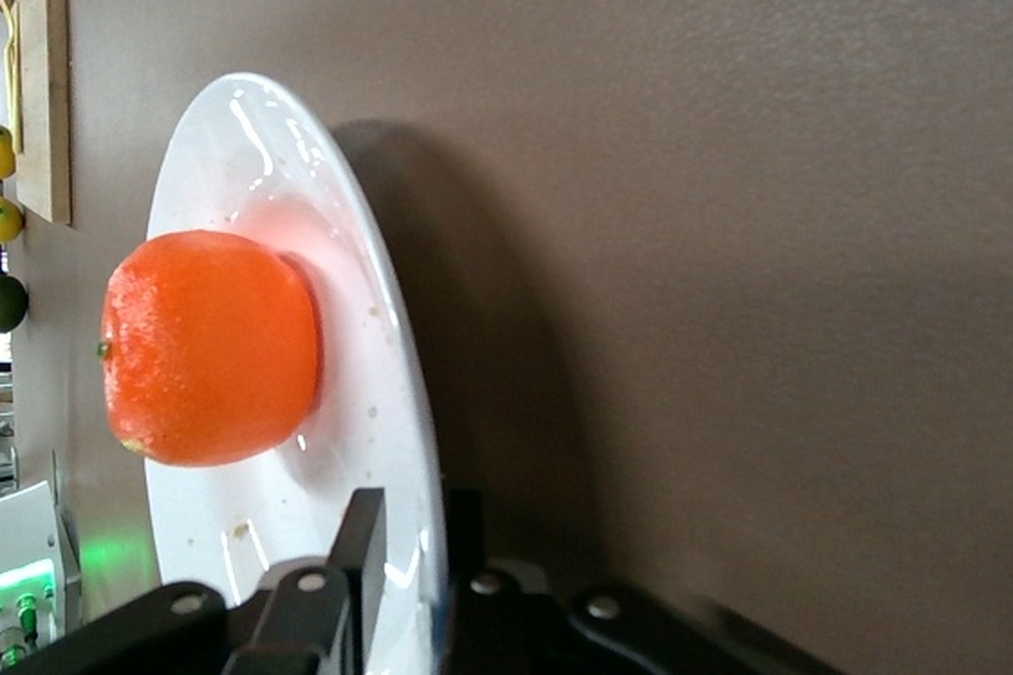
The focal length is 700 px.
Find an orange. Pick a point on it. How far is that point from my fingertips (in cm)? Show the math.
Where the fingertips would meet: at (417, 533), depth ≈ 16.4 cm
Orange: at (208, 349), depth ≈ 18.8 cm
Forward = object depth - fingertip depth = 18.8 - 16.4 = 2.4 cm
Right of the fingertips ≈ -5.8 cm
Down from the fingertips ≈ -4.1 cm
Total distance = √(forward² + right² + down²) = √(2.4² + (-5.8)² + (-4.1)²) = 7.5 cm
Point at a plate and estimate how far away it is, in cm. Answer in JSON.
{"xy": [251, 166], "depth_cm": 21.4}
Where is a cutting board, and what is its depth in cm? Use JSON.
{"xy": [38, 9], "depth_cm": 66.0}
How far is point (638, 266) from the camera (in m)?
0.129
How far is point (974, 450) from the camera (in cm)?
8.8
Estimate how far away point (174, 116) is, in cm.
36.3
